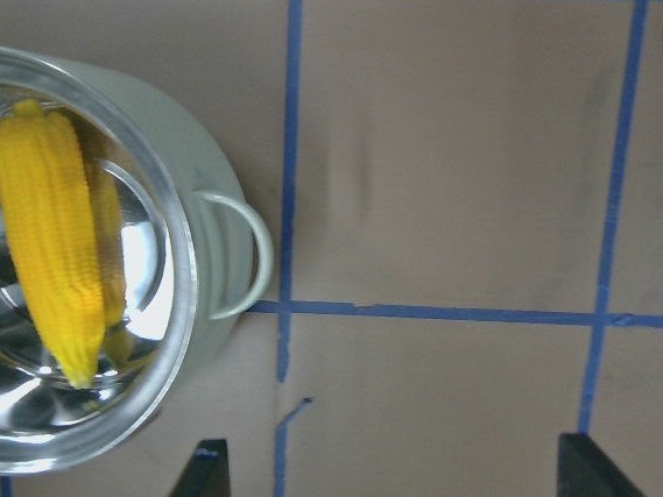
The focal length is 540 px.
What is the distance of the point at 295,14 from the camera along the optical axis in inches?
15.16

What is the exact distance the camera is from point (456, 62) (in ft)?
1.25

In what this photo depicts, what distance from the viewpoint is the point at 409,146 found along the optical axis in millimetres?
395

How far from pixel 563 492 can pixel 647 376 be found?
0.33 m

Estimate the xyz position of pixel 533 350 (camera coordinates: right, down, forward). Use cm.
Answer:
(15.7, 8.0, 41.5)

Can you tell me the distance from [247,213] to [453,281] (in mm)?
191

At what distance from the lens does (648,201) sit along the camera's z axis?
1.277 ft

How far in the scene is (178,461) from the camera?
0.45m

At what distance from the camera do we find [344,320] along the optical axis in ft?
1.39

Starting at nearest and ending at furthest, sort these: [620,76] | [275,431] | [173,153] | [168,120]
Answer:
[173,153]
[168,120]
[620,76]
[275,431]

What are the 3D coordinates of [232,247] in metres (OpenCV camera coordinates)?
(-0.056, -0.001, 0.309)

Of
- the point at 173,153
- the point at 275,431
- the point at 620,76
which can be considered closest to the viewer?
the point at 173,153

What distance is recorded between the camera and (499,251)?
0.40 meters

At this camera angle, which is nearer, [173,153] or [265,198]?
[173,153]

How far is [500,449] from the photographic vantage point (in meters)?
0.43

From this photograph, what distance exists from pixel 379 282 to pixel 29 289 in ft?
0.77

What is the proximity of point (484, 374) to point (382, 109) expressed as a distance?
218mm

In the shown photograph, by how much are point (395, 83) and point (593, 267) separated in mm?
202

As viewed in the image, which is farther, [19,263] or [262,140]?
[262,140]

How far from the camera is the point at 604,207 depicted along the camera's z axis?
392 millimetres

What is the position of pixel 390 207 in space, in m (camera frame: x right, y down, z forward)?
(0.044, -0.031, 0.404)

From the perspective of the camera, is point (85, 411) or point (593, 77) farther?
point (593, 77)

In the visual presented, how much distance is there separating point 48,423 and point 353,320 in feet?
0.70
